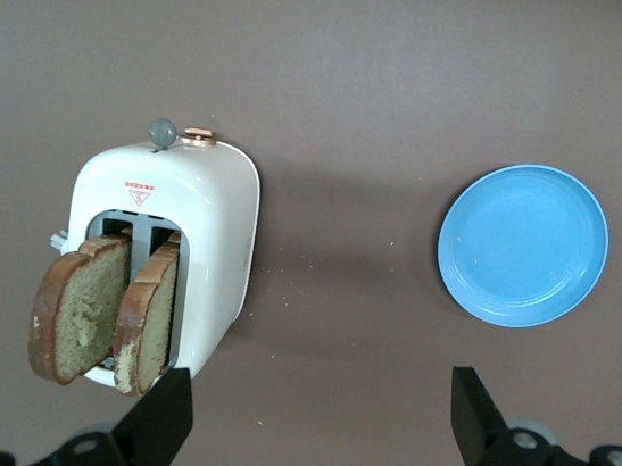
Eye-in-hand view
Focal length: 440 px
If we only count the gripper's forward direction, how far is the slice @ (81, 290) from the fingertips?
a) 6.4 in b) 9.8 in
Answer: a) 6.4 in
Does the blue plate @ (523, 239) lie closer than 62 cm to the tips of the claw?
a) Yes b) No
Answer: a) Yes
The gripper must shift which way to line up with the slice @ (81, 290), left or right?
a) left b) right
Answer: a) left
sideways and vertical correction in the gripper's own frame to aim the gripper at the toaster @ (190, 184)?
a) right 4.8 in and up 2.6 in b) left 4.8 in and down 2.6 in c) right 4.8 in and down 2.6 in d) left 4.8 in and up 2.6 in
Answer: d) left 4.8 in and up 2.6 in
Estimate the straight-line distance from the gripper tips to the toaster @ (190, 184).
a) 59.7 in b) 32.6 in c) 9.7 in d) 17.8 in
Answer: c) 9.7 in
